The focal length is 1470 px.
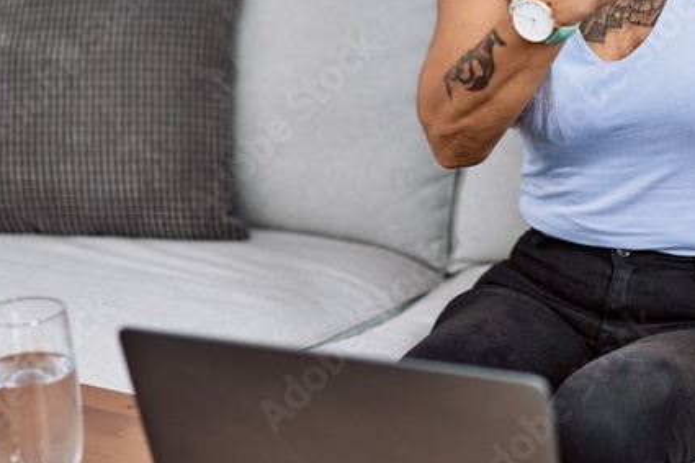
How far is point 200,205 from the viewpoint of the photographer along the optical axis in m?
2.19

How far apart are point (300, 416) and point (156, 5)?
1348 millimetres

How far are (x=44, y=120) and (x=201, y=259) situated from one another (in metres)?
0.33

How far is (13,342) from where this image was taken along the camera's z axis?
1.11 meters

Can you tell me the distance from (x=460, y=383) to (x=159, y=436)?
0.81ft

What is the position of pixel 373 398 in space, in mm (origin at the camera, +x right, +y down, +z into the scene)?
(17, 105, 944)

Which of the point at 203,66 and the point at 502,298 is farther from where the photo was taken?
the point at 203,66

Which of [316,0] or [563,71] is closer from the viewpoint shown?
[563,71]

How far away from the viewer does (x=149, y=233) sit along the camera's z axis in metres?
2.19

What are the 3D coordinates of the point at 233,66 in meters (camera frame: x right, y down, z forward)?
(-0.18, -0.25, 2.26)

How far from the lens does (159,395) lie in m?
1.02

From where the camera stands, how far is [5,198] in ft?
7.26

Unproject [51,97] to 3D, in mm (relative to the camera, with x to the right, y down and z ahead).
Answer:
(-437, -199, 2199)

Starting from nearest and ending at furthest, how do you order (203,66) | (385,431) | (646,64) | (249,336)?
(385,431)
(646,64)
(249,336)
(203,66)

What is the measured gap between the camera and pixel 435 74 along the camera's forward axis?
1.48 meters

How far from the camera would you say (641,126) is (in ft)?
4.89

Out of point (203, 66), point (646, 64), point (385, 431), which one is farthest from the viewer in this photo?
point (203, 66)

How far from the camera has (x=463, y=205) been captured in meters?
2.10

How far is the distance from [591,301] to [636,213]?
0.10 meters

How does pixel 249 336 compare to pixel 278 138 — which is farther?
pixel 278 138

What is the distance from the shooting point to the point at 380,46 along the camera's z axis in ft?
7.19

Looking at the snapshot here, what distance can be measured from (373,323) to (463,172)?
299 mm

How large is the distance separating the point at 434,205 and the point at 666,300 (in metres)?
0.70
